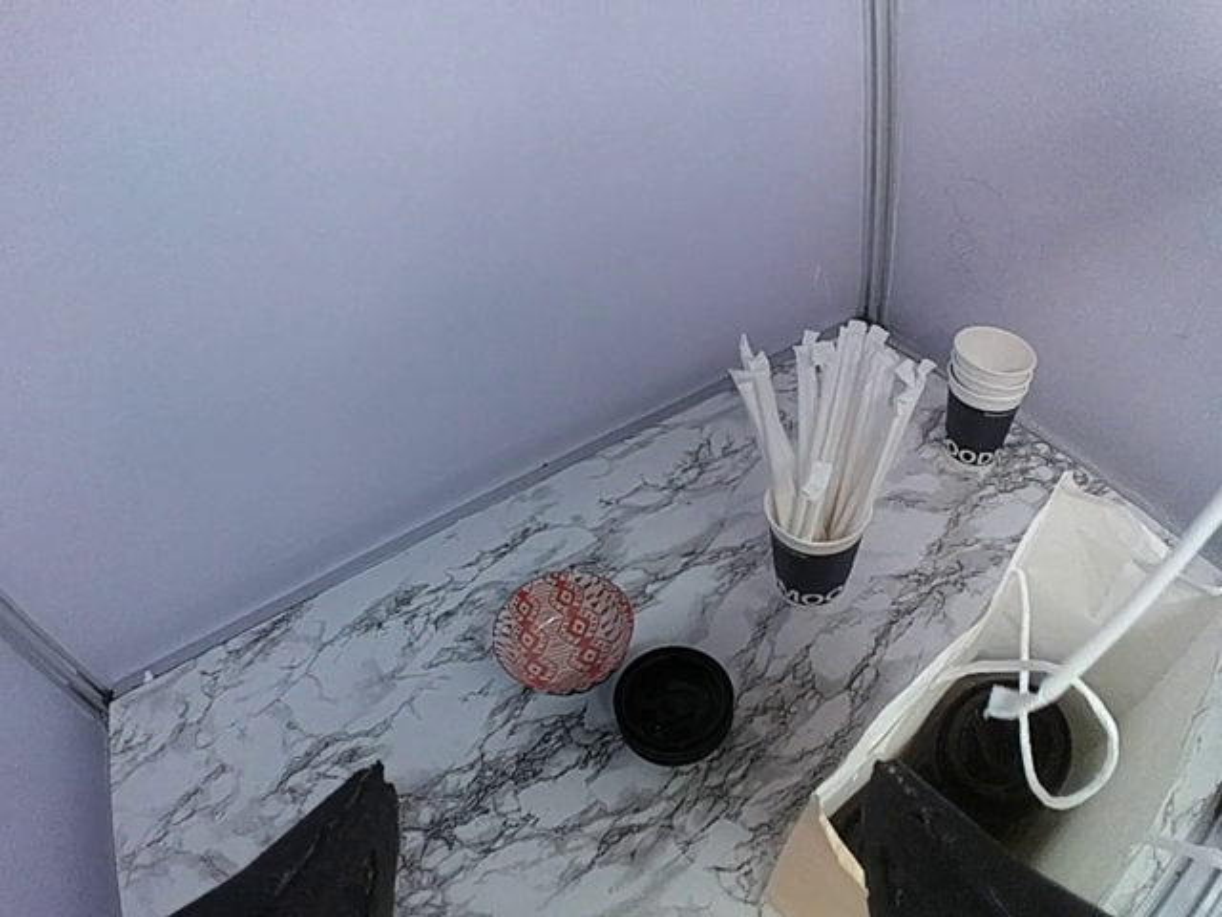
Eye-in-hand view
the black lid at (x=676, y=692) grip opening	9 centimetres.
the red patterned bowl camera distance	56 centimetres.
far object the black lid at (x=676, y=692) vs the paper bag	The black lid.
